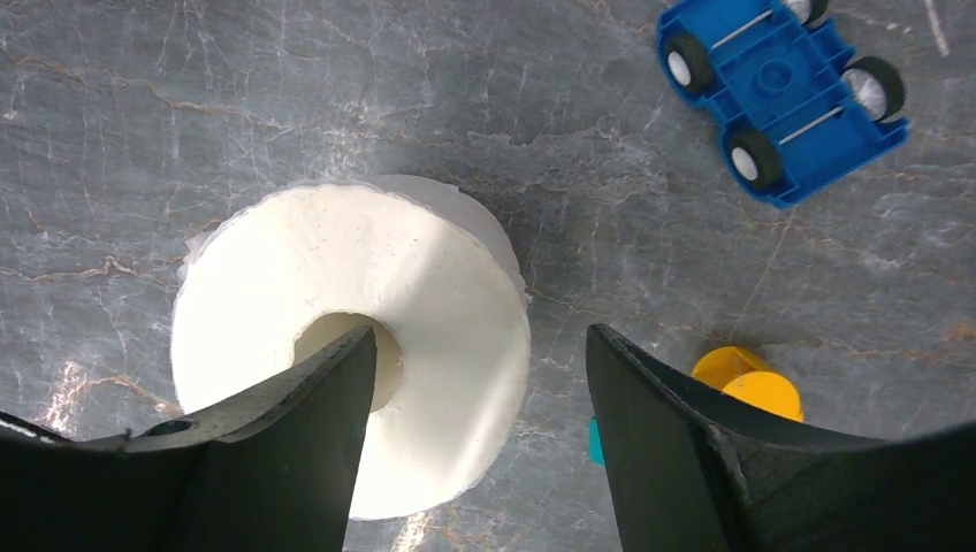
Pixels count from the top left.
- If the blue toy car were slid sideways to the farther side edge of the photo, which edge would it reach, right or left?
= left
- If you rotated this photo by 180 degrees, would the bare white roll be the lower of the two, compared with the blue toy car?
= no
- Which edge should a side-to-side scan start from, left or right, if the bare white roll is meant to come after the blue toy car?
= right
